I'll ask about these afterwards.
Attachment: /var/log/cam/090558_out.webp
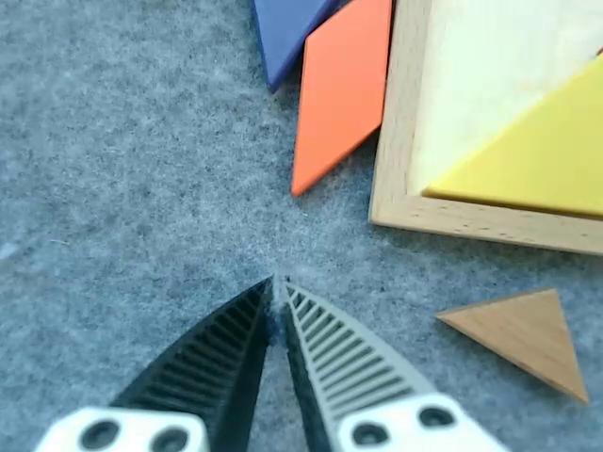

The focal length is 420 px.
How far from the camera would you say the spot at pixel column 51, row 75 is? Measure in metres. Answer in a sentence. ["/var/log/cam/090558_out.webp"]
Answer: I'd say 0.139 metres.
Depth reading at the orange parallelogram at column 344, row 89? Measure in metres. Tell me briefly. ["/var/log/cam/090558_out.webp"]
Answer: Approximately 0.124 metres.
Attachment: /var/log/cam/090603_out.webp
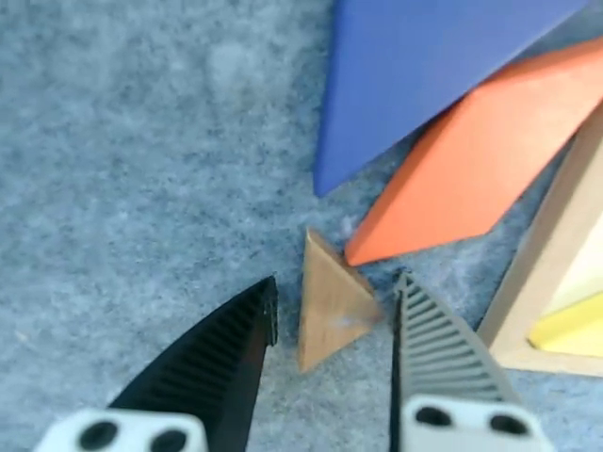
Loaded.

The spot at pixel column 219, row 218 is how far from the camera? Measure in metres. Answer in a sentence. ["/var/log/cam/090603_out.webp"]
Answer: The depth is 0.106 metres.
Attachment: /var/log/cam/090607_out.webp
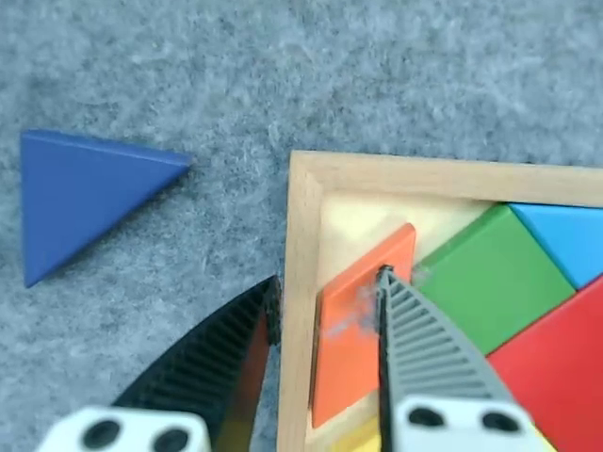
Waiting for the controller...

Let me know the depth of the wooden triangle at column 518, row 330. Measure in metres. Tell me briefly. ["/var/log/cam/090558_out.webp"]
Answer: 0.118 metres from the camera.
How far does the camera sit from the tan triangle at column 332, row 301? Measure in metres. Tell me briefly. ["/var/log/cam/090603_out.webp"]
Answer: Around 0.114 metres.
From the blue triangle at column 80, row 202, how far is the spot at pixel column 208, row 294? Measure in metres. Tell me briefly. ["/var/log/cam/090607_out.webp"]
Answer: Roughly 0.046 metres in a straight line.
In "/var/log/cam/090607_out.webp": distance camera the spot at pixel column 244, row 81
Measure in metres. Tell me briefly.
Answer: 0.117 metres from the camera.
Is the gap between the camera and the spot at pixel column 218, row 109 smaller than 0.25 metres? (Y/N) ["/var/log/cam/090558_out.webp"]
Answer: Y
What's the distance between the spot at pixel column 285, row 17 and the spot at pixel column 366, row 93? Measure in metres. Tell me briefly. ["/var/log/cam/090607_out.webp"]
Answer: Around 0.030 metres.
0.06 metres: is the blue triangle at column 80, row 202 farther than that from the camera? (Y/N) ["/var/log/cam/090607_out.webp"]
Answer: Y
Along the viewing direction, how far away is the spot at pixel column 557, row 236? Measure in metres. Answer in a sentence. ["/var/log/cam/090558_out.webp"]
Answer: The spot at pixel column 557, row 236 sits about 0.118 metres away.
